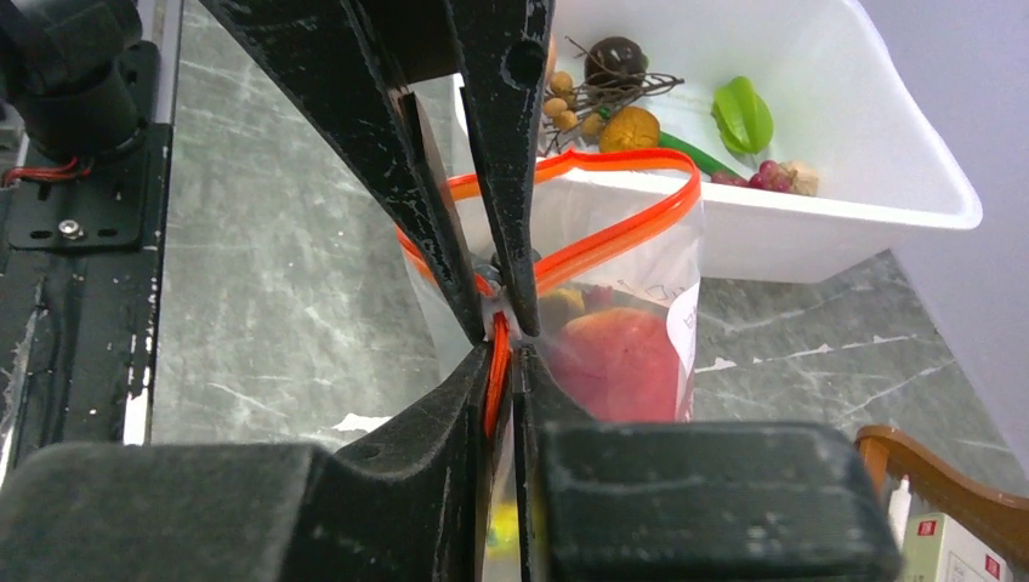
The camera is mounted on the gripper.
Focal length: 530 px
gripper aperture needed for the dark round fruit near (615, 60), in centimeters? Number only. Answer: 6.2
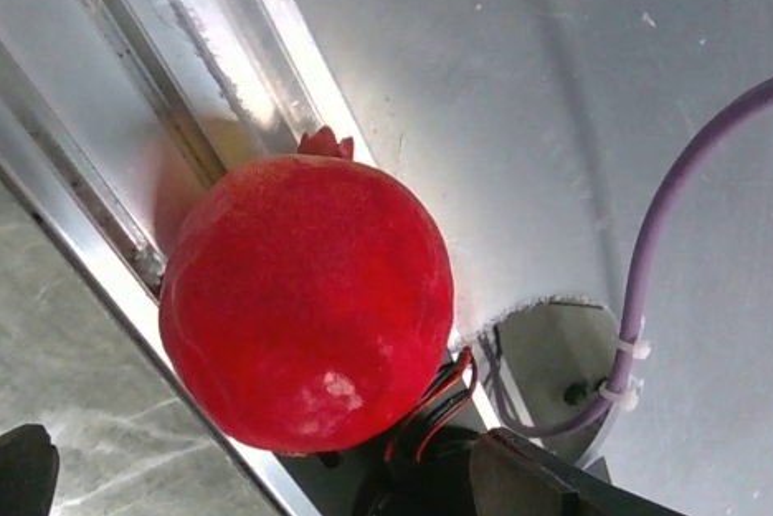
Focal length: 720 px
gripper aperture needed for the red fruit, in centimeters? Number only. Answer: 7.0
